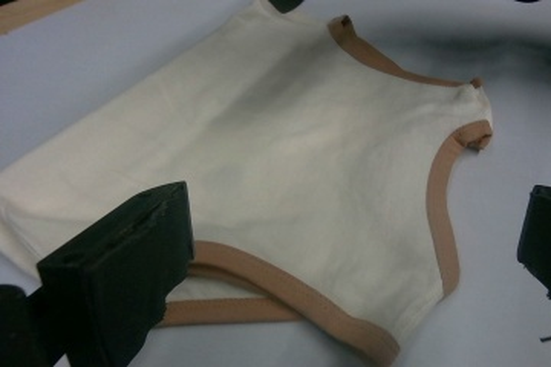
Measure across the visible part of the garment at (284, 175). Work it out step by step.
Physical size ≈ 24.1 cm
Edge pixels: (64, 130), (446, 209)
Size in pixels = √((446 − 64)² + (209 − 130)²) = 390 px
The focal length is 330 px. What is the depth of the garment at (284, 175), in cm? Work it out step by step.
Distance = focal length × physical size ÷ size in pixels = 330 × 24.1 ÷ 390 = 20.4 cm
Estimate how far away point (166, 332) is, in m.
0.141
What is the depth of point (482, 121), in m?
0.228
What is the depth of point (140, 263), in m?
0.065
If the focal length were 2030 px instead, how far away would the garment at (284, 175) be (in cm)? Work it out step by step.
Distance = focal length × physical size ÷ size in pixels = 2030 × 24.1 ÷ 390 = 125.4 cm
